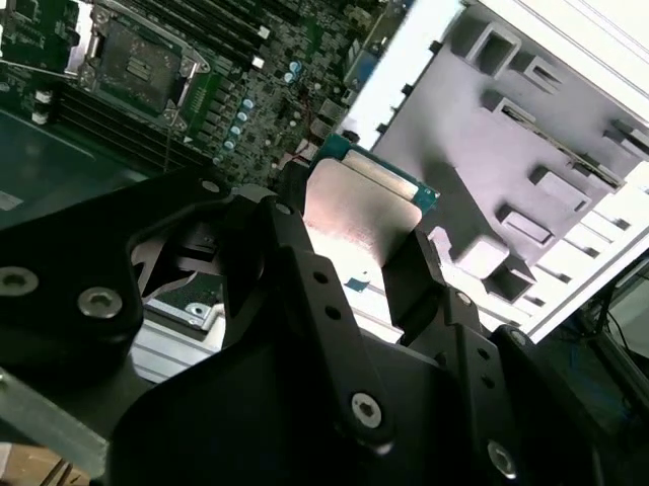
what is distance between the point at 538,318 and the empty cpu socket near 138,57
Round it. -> Roughly 50 cm in a straight line.
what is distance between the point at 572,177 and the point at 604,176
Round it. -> Roughly 3 cm in a straight line.
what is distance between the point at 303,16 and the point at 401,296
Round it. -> Roughly 26 cm in a straight line.
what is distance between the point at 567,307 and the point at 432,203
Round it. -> Roughly 41 cm in a straight line.
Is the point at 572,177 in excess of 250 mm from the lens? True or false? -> true
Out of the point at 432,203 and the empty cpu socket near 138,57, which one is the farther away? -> I'd go with the empty cpu socket near 138,57.
